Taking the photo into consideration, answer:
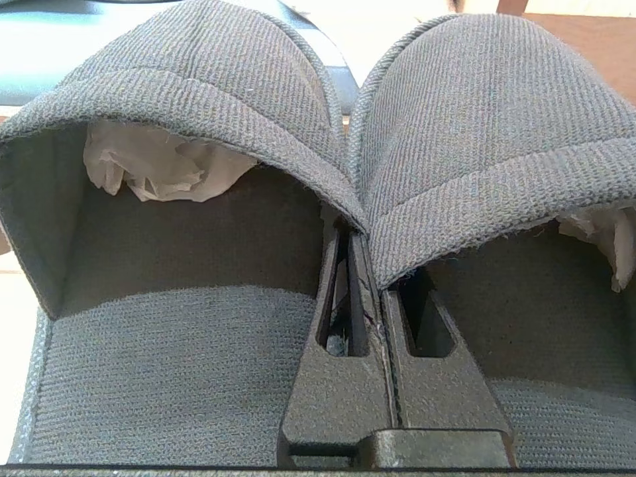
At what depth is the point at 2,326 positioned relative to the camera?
2.861ft

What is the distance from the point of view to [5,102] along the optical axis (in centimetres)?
64.0

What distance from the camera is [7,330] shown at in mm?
865

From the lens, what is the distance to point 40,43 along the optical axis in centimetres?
59.3

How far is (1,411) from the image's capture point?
2.500ft

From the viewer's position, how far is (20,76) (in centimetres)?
61.7
